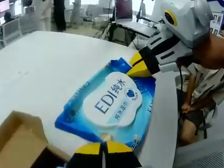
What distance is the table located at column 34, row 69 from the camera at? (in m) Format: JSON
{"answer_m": 0.345}

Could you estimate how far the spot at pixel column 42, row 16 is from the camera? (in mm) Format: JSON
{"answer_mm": 1807}

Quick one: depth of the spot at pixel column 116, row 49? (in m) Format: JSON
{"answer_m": 0.555}

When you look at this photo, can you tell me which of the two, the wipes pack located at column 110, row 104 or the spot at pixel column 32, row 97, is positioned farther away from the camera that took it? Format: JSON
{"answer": "spot at pixel column 32, row 97"}

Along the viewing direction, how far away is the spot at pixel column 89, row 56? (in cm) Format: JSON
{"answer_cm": 45.7}

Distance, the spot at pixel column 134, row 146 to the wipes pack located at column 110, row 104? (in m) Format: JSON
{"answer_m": 0.067}

